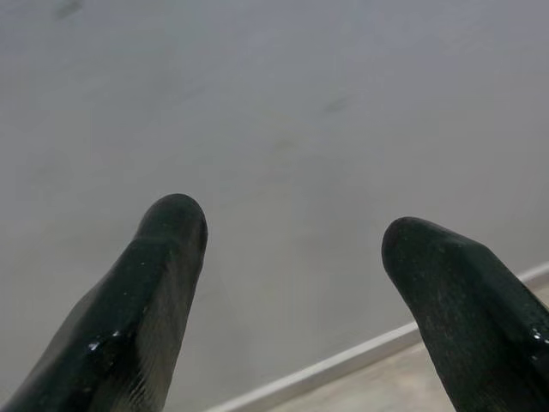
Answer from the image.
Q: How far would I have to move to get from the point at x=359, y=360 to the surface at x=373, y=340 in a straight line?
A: around 2.5 in
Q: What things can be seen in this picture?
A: Two dark gripper fingers, a grey surface, a pale edge strip
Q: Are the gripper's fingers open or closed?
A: The gripper's fingers are open, with a gap between them.
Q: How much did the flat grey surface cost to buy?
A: Can't tell from the photo
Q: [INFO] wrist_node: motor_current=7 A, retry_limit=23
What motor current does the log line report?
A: 7 A
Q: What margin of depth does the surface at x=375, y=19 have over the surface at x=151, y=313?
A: around 13.2 in
